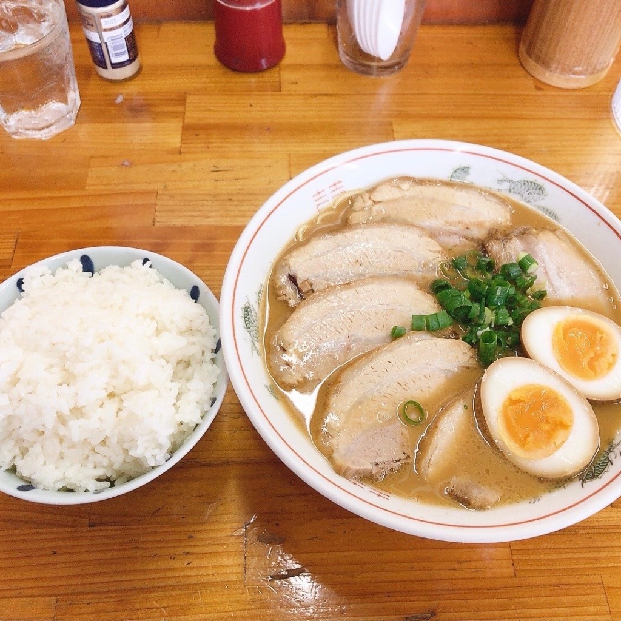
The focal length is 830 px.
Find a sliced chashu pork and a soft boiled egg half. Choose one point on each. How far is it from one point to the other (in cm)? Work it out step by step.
Sliced chashu pork: at (356, 259), depth ≈ 39.7 cm
Soft boiled egg half: at (538, 418), depth ≈ 35.2 cm
Difference across the image ≈ 10.3 cm
Depth difference = 39.7 − 35.2 = 4.5 cm
Distance = √(difference across the image² + depth difference²) = √(10.3² + 4.5²) = 11.2 cm
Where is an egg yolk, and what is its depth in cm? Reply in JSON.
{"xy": [535, 421], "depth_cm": 35.2}
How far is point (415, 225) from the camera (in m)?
0.413
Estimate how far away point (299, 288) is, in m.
0.389
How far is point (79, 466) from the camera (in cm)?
34.1
